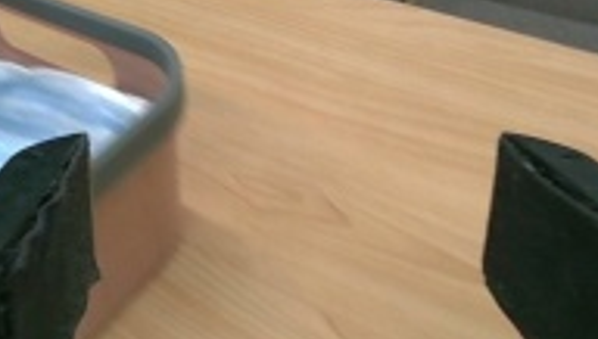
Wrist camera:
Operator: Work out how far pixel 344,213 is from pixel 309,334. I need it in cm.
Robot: Just about 6.5cm.
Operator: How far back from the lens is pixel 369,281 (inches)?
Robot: I'd say 11.2in.
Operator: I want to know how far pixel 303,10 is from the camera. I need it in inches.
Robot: It's about 17.3in away.
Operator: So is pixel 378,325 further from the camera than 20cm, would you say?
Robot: Yes.
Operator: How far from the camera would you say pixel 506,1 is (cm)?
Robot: That's 155.8cm.
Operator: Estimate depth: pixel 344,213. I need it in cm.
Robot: Approximately 31.3cm.
